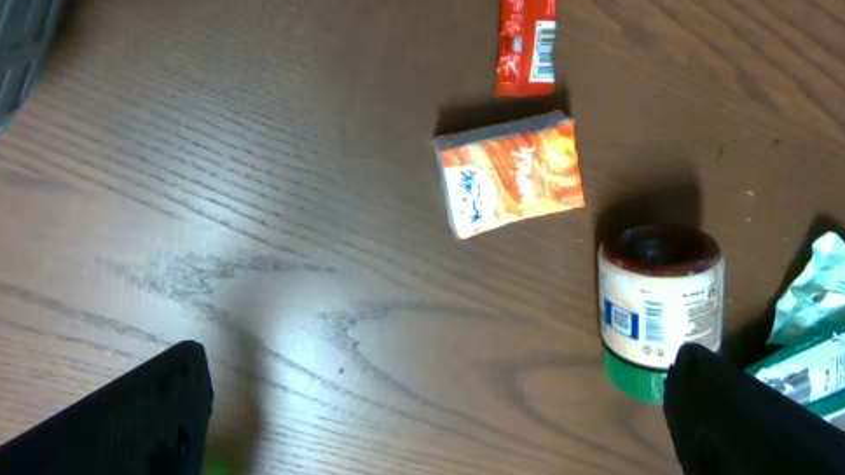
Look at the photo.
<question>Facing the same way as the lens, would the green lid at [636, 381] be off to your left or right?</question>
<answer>right</answer>
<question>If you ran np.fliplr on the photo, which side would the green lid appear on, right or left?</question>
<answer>left</answer>
